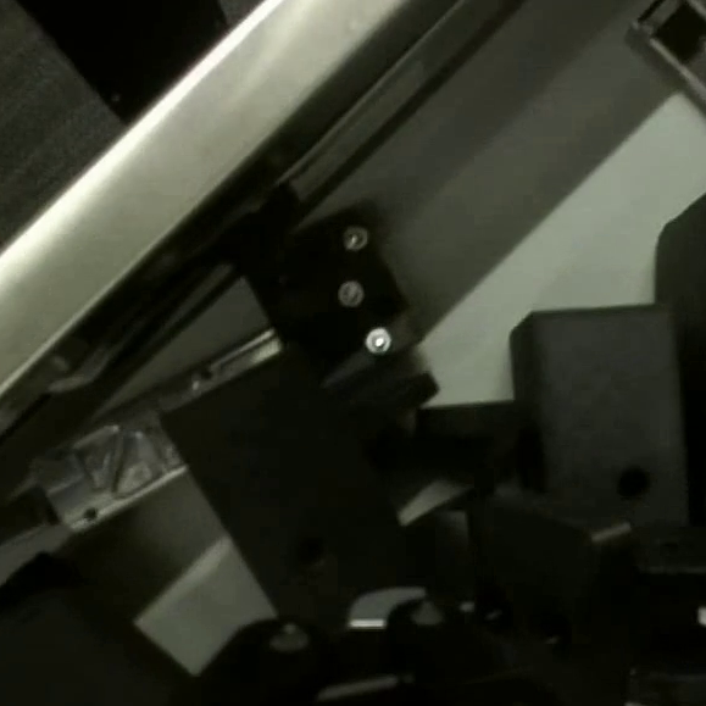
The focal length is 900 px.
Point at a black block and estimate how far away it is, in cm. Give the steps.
Location: (595, 361)
Edges: (526, 426), (680, 411)
Span in the image = sqrt((680 - 526)^2 + (426 - 411)^2) = 155 px
Physical span: about 3.2 cm
Depth = focal length * physical span / span in the image = 900 * 3.2 / 155 = 18.6 cm
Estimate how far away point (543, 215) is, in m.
0.222
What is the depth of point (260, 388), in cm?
17.4
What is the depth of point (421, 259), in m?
0.220
